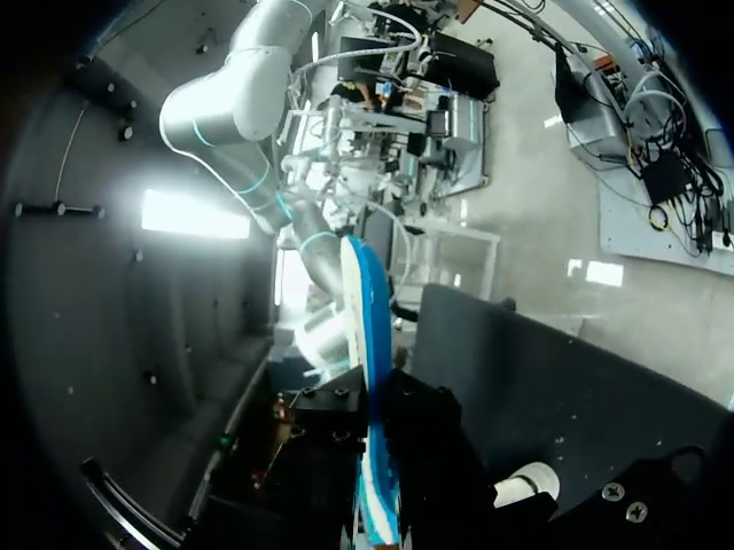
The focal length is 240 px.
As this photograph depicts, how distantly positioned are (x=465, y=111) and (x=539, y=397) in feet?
6.22

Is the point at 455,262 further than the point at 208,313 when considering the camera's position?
No

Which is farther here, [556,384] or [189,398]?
[189,398]

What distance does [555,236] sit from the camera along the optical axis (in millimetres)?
924

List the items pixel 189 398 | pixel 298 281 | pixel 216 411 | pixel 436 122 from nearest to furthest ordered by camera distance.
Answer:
pixel 436 122 → pixel 189 398 → pixel 216 411 → pixel 298 281

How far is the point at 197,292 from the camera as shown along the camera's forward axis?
290.9cm

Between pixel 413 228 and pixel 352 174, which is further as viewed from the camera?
pixel 352 174

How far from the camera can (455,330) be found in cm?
50.0

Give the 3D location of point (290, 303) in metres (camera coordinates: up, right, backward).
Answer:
(-0.491, -1.861, -5.238)

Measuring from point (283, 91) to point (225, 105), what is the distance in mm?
97

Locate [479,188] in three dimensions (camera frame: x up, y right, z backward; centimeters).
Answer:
(70.7, 81.1, -162.6)

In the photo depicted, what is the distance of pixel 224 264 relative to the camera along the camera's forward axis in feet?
12.00

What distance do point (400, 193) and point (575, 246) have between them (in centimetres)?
294.5

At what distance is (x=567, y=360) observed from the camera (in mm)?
207

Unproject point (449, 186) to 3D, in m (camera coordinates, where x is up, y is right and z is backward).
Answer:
(0.857, 0.681, -1.994)

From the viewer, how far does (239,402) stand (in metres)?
3.51

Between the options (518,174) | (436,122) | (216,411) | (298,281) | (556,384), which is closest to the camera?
(556,384)

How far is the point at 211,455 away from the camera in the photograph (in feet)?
7.24

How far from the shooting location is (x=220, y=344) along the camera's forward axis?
3.73 meters

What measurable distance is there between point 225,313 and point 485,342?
460.1cm

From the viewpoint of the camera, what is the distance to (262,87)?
19.9cm

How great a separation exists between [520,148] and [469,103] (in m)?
0.63

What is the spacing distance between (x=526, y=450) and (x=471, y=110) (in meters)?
2.01
